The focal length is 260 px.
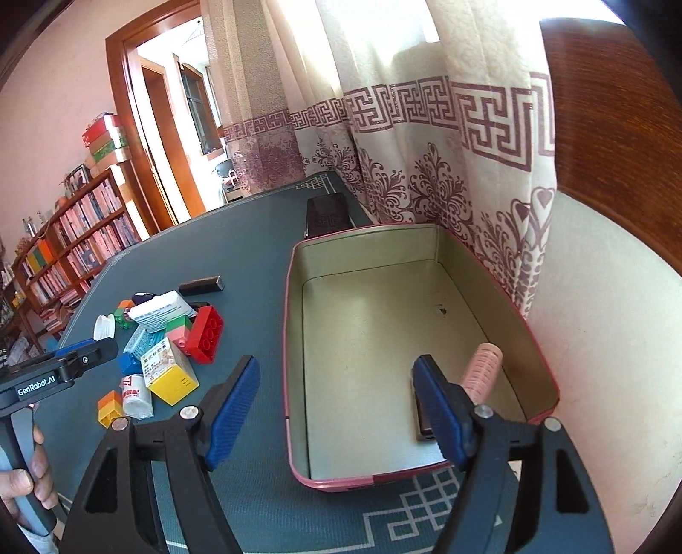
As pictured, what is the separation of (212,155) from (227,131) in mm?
3139

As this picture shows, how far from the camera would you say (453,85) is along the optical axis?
0.117 m

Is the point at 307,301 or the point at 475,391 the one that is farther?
the point at 307,301

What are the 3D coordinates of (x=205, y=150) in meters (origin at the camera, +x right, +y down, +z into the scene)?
(-1.666, -1.802, 2.688)

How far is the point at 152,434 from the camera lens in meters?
0.058

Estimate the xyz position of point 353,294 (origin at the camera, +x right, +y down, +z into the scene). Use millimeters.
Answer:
(20, 3, 297)

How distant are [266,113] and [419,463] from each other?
75.5cm

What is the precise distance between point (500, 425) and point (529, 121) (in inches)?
5.63

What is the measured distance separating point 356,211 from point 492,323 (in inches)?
12.70

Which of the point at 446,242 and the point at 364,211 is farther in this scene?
the point at 364,211

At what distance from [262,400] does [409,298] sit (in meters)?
0.183

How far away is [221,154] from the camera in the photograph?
3503 mm

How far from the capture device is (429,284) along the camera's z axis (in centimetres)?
28.8

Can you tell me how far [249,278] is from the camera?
367 mm

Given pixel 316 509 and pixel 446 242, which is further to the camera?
pixel 446 242

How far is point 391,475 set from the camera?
0.109 meters

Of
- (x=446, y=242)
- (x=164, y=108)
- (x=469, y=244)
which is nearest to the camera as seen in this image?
(x=469, y=244)

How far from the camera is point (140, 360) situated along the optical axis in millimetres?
269

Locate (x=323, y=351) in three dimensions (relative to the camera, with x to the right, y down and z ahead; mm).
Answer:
(-12, 57, 245)

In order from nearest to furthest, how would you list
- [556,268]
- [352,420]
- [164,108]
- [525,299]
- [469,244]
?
[556,268]
[525,299]
[352,420]
[469,244]
[164,108]

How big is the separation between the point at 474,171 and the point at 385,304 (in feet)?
0.543

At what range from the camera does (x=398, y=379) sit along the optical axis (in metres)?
0.210

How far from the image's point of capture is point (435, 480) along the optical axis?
5.47 inches
